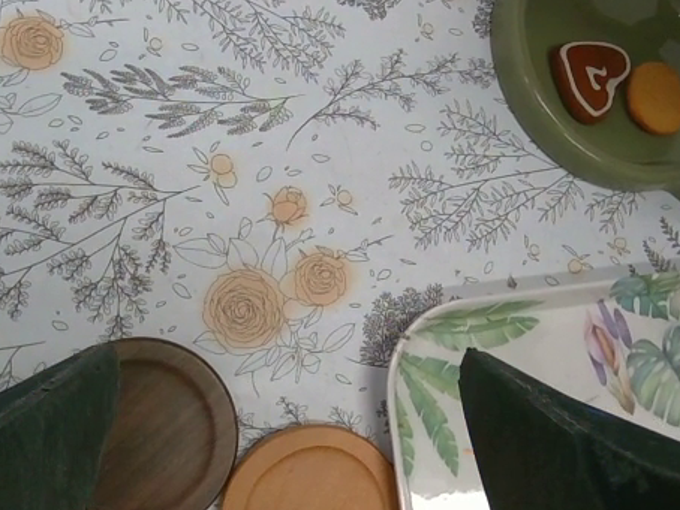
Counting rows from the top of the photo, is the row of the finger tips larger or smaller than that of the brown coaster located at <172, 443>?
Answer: smaller
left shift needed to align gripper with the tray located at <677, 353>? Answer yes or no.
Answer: no
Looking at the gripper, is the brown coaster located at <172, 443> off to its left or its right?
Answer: left
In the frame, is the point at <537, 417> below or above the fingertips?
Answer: below
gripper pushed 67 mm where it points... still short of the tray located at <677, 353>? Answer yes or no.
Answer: yes
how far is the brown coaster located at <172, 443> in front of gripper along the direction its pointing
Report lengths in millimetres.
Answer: ~35 mm
